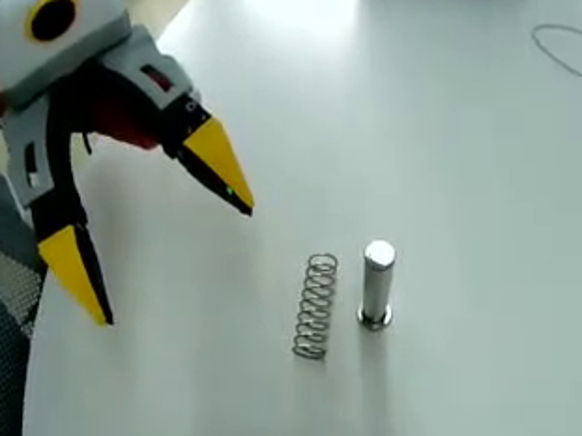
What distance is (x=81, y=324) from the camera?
21.7 centimetres

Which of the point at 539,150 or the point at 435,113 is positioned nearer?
the point at 539,150

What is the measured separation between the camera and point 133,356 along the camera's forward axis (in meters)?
0.20

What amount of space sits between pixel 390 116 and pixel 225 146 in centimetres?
14.8

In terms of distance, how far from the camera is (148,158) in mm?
294

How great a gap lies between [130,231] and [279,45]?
9.19 inches

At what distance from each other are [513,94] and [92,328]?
364 mm

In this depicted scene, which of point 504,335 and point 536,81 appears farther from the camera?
point 536,81

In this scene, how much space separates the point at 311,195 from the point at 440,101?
13.8 cm

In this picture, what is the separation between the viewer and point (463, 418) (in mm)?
151

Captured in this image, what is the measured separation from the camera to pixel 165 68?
0.628 ft

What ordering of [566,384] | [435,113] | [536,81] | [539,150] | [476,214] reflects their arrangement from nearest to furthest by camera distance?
1. [566,384]
2. [476,214]
3. [539,150]
4. [435,113]
5. [536,81]

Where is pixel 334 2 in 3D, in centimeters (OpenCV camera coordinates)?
(3.3, -26.8, 43.8)

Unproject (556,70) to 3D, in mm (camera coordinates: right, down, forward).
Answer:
(255, -170, 323)

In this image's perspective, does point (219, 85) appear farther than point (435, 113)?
Yes

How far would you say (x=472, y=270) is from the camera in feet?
0.65

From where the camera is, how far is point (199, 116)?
18.8cm

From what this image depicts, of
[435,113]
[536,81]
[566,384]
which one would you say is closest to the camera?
[566,384]

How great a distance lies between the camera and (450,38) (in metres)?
0.36

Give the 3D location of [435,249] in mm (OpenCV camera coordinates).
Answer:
(80, 17, 209)

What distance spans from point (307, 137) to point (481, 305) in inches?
6.52

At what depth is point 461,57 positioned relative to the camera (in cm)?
33.6

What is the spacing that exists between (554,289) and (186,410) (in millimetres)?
211
